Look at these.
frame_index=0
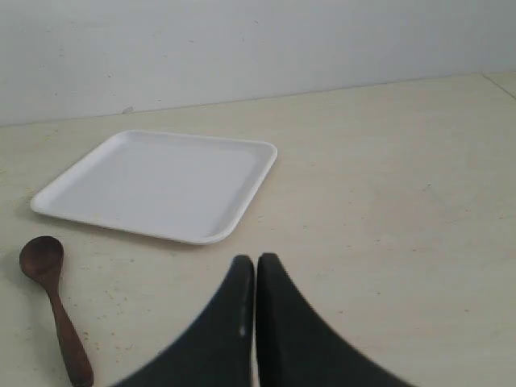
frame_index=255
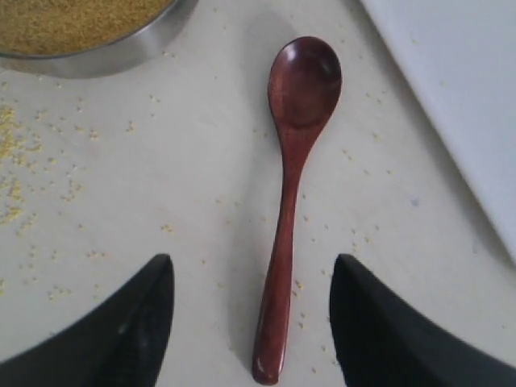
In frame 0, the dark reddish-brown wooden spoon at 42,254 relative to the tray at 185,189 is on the left.
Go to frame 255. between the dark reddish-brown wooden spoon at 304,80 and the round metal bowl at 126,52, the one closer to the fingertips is the round metal bowl.
